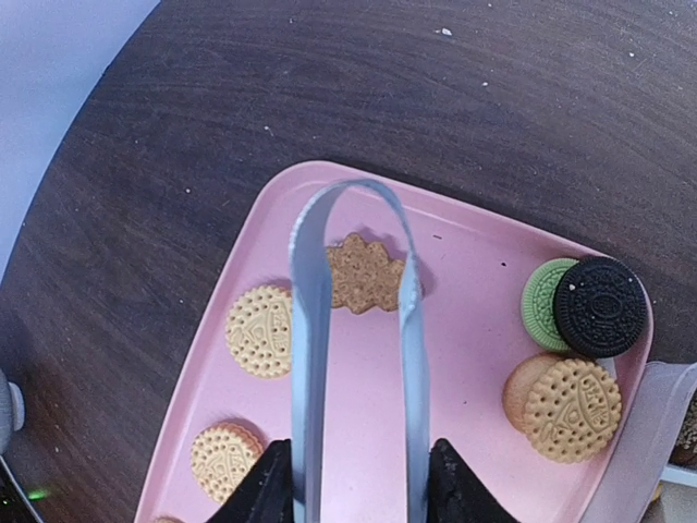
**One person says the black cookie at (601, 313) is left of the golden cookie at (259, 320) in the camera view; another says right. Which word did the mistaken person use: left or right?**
left

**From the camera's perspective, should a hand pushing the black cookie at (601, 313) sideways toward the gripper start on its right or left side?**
right

